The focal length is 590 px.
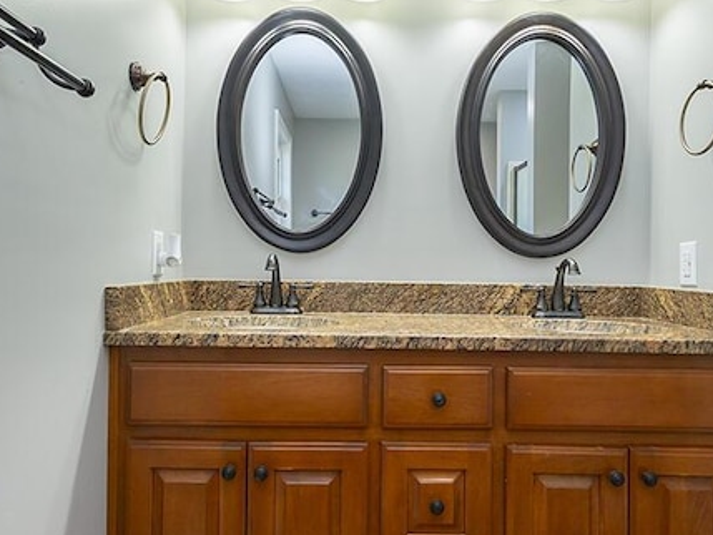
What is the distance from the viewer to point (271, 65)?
201 centimetres

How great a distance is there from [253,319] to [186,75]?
86 cm

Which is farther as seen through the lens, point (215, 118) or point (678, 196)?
point (215, 118)

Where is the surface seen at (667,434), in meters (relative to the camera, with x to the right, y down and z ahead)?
(0.74, 0.40, 1.37)

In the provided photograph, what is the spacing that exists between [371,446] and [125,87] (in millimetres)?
1100

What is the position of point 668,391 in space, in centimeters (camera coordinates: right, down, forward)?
(75, 30, 136)

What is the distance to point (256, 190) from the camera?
2.03 metres

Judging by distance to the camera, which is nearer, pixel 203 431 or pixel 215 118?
pixel 203 431

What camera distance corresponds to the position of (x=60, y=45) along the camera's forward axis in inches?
49.8

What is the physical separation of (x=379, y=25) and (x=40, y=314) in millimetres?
1357

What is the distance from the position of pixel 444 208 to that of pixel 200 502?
3.68 ft

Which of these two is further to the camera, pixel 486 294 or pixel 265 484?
pixel 486 294

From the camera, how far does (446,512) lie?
1.43 metres

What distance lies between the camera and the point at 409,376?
4.73ft

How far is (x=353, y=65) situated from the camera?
6.45ft

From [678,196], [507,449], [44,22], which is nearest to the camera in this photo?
[44,22]

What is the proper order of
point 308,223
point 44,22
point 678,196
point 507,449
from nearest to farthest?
point 44,22
point 507,449
point 678,196
point 308,223

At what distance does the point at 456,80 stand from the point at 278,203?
73 cm

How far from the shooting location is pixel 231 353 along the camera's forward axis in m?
1.48

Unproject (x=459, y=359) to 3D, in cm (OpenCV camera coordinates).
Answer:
(25, 22, 143)

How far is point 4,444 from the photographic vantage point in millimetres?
1130

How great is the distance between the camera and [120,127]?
5.13 ft

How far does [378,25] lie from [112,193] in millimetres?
1022
